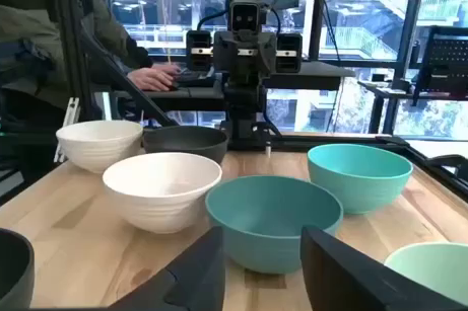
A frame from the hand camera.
I'd like to know the width of the white bowl at (158, 182). A rough figure will do. Use a full sentence.
Side to side, the width of the white bowl at (158, 182) is about 4 inches.
Which of the white bowl at (158, 182) or the black bowl at (162, 137) is the shorter distance from the camera? Use a full sentence.
Looking at the white bowl at (158, 182) and the black bowl at (162, 137), what sits nearer the lens is the white bowl.
Report the point-to-point distance between the black bowl at (162, 137) and the white bowl at (158, 182). A rough figure will do. Use a full sentence.
Between the black bowl at (162, 137) and the white bowl at (158, 182), the distance is 6 inches.
